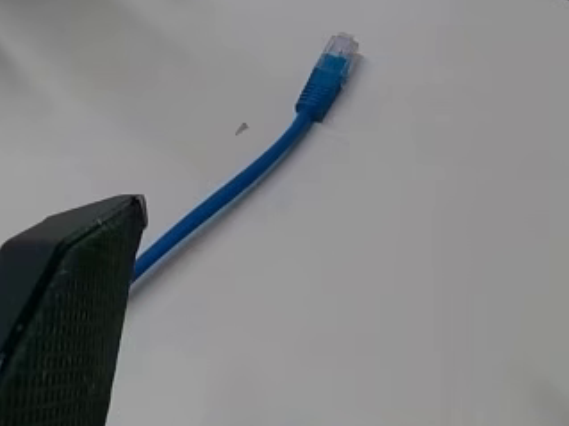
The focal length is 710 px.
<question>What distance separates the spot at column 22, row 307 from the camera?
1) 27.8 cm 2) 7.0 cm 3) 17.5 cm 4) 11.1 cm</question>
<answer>2</answer>
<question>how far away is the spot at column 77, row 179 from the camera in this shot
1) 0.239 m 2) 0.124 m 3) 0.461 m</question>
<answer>1</answer>
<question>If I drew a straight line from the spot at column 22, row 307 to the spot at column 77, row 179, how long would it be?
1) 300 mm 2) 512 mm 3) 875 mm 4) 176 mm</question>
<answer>4</answer>
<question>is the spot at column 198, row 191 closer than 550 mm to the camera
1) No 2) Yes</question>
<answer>2</answer>
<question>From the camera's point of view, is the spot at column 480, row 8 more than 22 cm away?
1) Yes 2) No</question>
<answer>1</answer>
